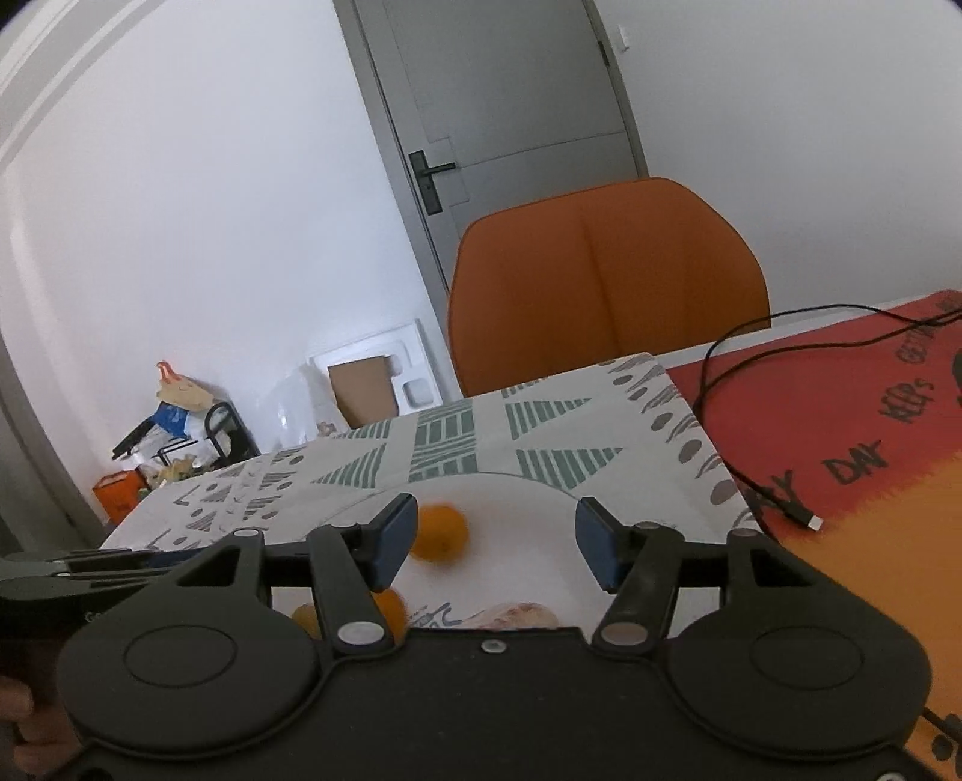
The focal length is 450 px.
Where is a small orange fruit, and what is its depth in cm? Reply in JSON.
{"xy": [442, 527], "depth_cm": 24.6}
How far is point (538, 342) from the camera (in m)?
0.639
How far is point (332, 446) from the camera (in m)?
0.451
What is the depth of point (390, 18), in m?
1.142
